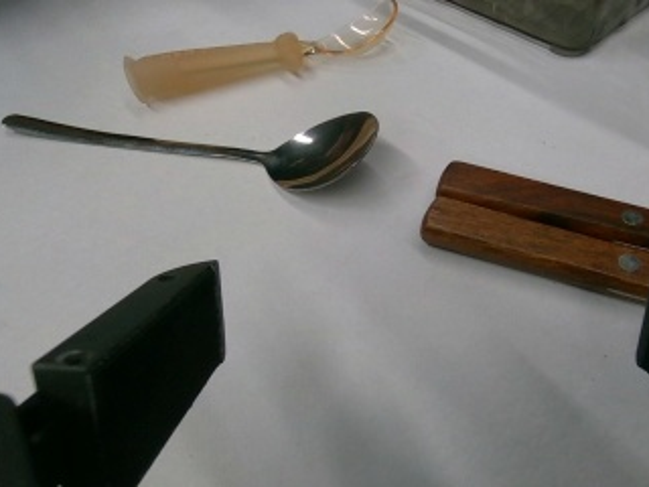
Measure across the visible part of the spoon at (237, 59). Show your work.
Physical size ≈ 12.5 cm
Edges: (129, 84), (393, 25)
Apparent size = √((393 - 129)² + (84 - 25)²) = 271 px
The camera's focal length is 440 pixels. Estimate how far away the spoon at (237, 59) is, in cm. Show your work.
Distance from the camera = focal length × physical size / apparent size = 440 × 12.5 / 271 = 20.3 cm
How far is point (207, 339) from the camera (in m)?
0.079
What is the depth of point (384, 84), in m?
0.199
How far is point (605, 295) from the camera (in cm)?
13.0
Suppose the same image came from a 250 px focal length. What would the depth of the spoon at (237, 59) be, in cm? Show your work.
Distance from the camera = focal length × physical size / apparent size = 250 × 12.5 / 271 = 11.5 cm
